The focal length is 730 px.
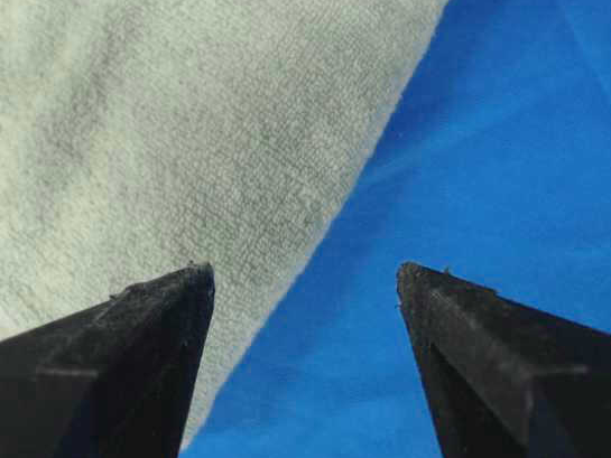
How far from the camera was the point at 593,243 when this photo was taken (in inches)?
12.01

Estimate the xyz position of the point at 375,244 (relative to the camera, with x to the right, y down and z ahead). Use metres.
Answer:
(0.029, 0.007, 0.305)

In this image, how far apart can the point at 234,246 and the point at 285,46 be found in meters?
0.076

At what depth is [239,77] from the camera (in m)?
0.266

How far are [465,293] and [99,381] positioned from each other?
6.5 cm

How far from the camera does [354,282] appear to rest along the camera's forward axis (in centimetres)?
30.4

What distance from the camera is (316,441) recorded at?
0.298 m

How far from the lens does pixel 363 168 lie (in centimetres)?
30.8

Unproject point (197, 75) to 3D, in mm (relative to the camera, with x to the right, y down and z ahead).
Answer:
(-39, -56, 267)

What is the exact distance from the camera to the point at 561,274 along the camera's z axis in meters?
0.304

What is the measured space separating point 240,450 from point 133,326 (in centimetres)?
20.6

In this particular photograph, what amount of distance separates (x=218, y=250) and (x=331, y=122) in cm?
6.3

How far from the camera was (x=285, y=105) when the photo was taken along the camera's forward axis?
0.266 meters

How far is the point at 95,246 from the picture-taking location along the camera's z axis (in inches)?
10.32

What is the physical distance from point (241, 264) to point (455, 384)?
0.481 feet

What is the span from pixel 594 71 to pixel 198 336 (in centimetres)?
24.0

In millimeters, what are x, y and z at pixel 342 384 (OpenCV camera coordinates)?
(15, 64, 300)

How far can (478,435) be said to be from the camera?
0.120 meters
